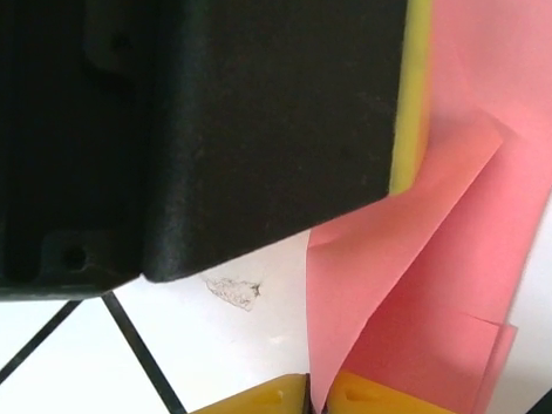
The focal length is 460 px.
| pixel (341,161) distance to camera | 0.064 m. |
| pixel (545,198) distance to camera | 0.095 m. |
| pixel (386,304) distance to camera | 0.101 m. |
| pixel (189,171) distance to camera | 0.055 m. |
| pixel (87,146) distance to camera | 0.056 m. |
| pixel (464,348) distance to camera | 0.091 m. |
